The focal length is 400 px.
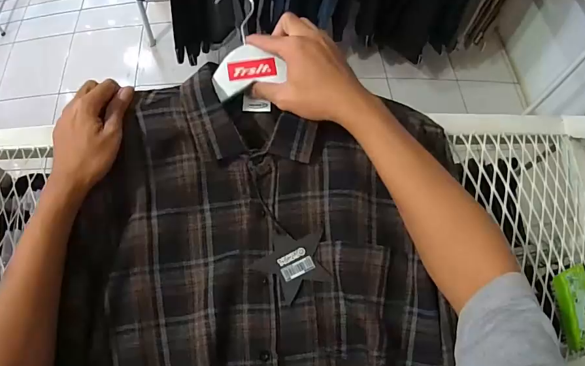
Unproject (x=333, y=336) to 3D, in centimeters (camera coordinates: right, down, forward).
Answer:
(4.6, 16.0, 39.8)

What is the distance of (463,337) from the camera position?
0.320 m

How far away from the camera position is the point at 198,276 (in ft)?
1.347

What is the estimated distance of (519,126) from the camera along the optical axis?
0.530 metres

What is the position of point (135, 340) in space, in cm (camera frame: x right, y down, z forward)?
(-15.6, 16.3, 36.6)

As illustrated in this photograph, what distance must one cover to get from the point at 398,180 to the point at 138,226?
10.38 inches

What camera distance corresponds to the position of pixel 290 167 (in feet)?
1.501

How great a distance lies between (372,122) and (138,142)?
0.816 feet

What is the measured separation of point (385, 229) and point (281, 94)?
18.7cm

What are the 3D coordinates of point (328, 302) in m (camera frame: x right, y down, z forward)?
(0.039, 0.127, 0.414)

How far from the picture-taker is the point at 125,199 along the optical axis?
0.402m

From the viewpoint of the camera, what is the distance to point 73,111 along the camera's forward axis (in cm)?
36.5

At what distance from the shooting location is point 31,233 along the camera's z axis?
31.4 centimetres

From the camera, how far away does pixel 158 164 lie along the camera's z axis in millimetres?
422

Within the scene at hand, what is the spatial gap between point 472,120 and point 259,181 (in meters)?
0.313

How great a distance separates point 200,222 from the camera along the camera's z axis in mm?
427
